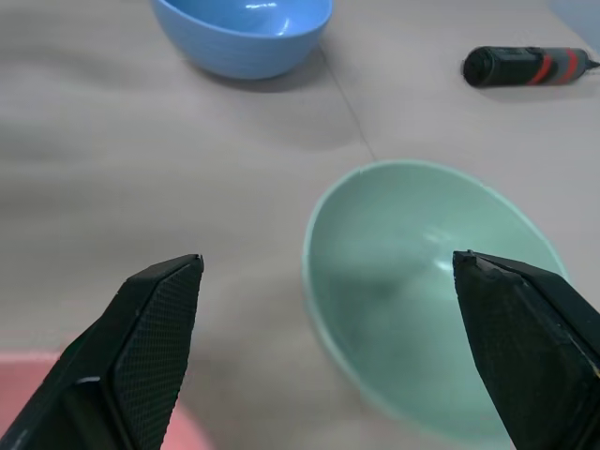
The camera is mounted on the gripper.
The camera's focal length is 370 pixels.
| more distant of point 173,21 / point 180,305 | point 173,21 |
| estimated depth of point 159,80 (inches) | 10.6 |
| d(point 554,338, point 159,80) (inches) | 11.0 |
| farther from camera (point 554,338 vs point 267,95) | point 267,95 |
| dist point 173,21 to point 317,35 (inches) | 3.8 |
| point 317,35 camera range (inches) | 10.2 |
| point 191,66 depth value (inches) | 11.2 |
